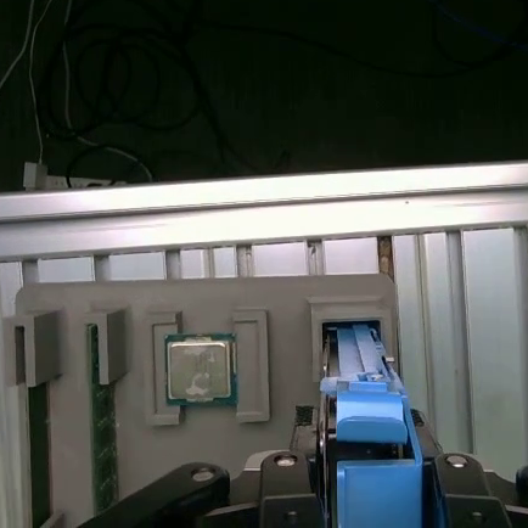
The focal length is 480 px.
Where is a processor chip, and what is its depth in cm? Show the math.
Pixel: (200, 360)
Edge pixels: (200, 334), (201, 403)
Size in the image = sqrt((201 - 200)^2 + (403 - 334)^2) = 69 px
True size ≈ 3.7 cm
Depth = focal length * true size / size in the image = 480 * 3.7 / 69 = 25.7 cm
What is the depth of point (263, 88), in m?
1.098
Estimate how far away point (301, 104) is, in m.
1.102
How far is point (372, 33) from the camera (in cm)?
110.7
